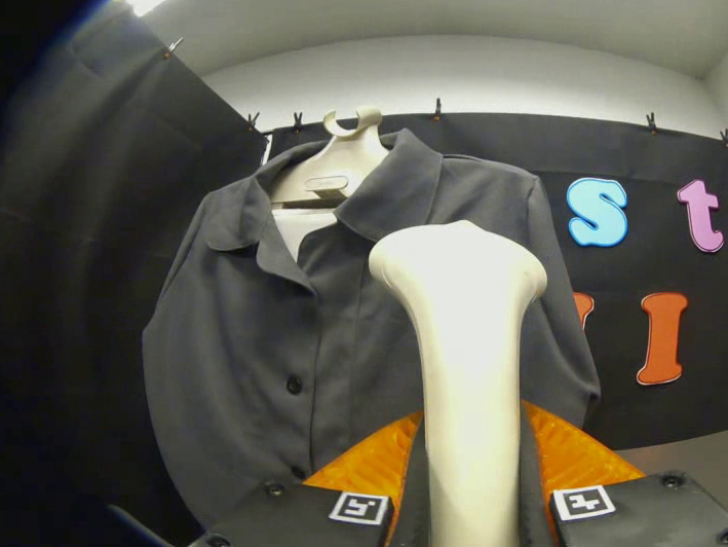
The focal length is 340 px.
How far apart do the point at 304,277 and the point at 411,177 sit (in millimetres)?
131

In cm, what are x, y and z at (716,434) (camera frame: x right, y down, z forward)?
(57.0, 35.0, 26.9)

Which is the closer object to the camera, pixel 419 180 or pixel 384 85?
pixel 419 180

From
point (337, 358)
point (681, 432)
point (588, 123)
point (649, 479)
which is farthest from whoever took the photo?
point (588, 123)

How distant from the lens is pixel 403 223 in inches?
10.47

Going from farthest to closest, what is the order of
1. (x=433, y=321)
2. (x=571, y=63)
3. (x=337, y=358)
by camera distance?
(x=571, y=63), (x=337, y=358), (x=433, y=321)

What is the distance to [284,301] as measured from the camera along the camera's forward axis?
29.0 centimetres

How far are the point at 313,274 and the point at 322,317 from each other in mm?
43

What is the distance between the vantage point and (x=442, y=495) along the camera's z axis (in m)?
0.084

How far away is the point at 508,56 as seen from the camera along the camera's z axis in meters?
1.327

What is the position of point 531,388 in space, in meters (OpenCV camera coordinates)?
(0.110, 0.093, 0.199)

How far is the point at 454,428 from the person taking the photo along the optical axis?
99mm

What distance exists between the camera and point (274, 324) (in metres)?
0.288

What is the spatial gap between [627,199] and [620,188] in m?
0.050

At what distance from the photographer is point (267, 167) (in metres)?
0.368

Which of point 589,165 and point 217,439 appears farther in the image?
point 589,165

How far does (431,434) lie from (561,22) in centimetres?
224.1

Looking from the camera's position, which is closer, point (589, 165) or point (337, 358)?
point (337, 358)

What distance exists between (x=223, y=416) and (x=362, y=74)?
182.3 centimetres

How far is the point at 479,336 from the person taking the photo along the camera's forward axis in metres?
0.115

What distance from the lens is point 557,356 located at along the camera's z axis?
0.199 metres

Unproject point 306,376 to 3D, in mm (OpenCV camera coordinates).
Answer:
(-51, 93, 261)

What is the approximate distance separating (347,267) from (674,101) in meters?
2.050
